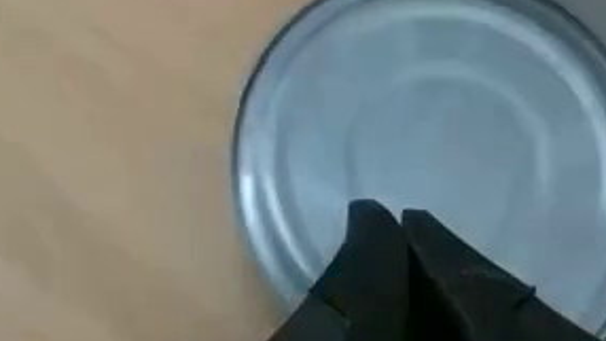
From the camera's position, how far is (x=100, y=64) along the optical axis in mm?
197

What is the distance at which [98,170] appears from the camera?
19.0 cm

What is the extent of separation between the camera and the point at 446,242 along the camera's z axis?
3.60 inches

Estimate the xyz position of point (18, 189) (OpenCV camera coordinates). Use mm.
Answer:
(-76, 5, 188)

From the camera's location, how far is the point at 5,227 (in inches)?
7.28

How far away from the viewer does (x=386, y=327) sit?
0.228 feet

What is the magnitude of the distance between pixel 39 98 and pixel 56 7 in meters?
0.028

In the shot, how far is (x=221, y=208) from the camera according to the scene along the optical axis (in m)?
0.189

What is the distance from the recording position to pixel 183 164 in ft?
0.628

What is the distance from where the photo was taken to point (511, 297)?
7.6 centimetres

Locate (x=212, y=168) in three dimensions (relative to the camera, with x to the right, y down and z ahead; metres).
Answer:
(-0.025, -0.001, 0.192)

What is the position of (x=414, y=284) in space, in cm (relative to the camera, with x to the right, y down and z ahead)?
(1.4, 1.4, 8.5)

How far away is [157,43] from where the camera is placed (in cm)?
19.8
